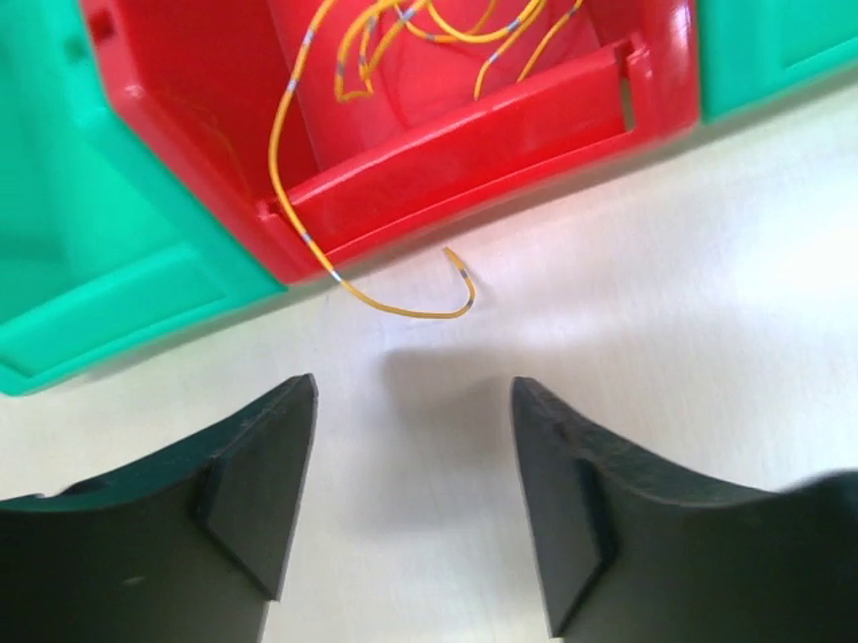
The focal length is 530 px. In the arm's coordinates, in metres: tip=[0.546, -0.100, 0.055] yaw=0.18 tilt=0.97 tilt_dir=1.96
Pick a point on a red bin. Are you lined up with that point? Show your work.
Red bin: at (385, 166)
Where the gripper would land, going straight down: (438, 381)
Gap right in the picture ≈ 0.000 m
Gap up in the picture ≈ 0.057 m
Picture right, in the arm's axes = (cos(yaw), sin(yaw)) = (cos(0.18), sin(0.18)) = (0.984, 0.179)
Picture up, in the arm's axes = (-sin(yaw), cos(yaw)) = (-0.179, 0.984)
Move = gap right × picture right + gap up × picture up = 0.000 × (0.984, 0.179) + 0.057 × (-0.179, 0.984) = (-0.010, 0.056) m
Target = tip + move = (0.546, -0.100) + (-0.010, 0.056) = (0.536, -0.044) m
Length of the move = √((-0.010)² + 0.056²) = 0.057 m
Lined up (within 0.02 m)? 0.057 ≥ 0.02, so no
